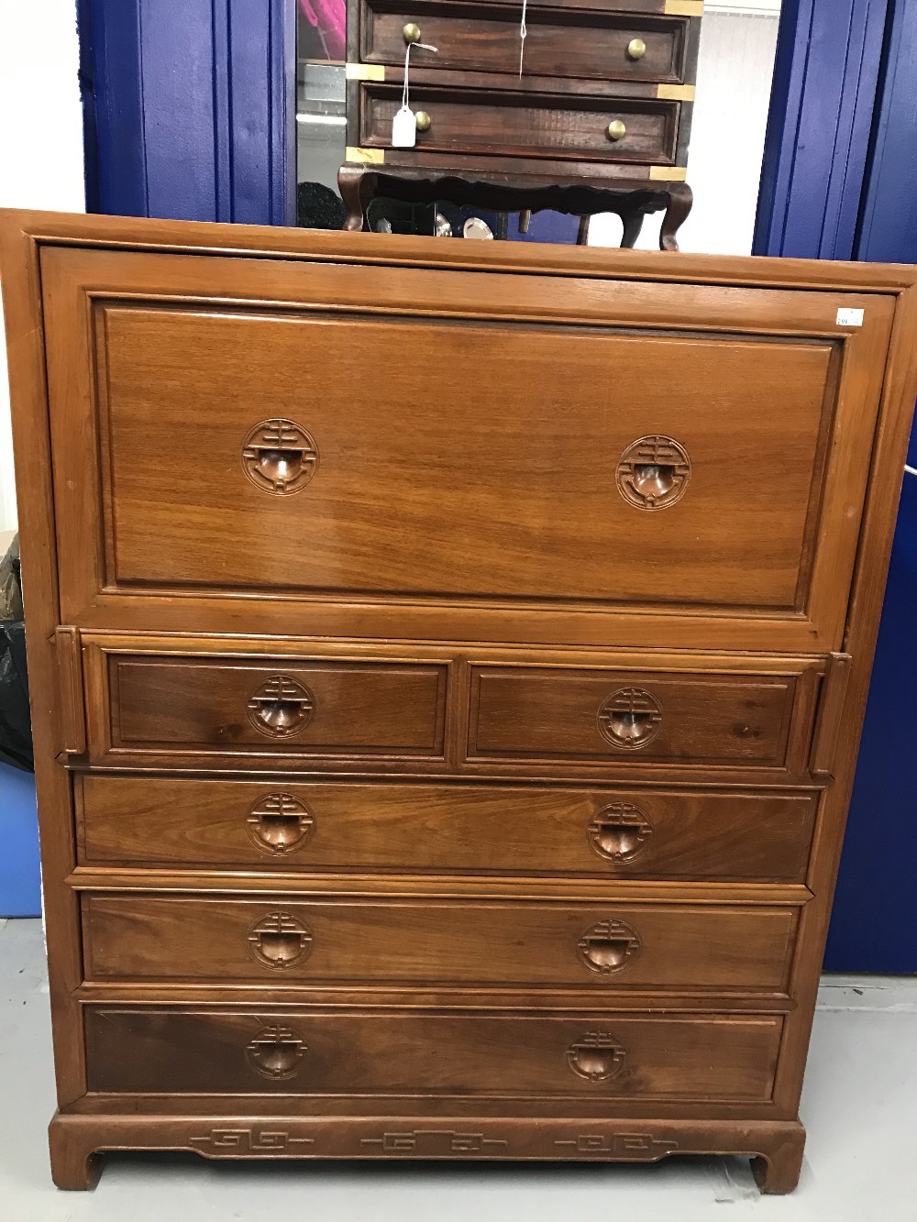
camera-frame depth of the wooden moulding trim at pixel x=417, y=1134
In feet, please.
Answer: 5 ft
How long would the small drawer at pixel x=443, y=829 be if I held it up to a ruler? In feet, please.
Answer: 3 ft
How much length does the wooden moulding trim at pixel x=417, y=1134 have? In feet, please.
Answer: 3 ft
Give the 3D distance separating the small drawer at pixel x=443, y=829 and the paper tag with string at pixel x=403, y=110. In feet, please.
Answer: 3 ft
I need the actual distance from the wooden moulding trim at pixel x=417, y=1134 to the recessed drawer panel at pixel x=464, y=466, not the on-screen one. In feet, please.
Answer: 3 ft
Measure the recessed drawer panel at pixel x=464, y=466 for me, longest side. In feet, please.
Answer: 3 ft
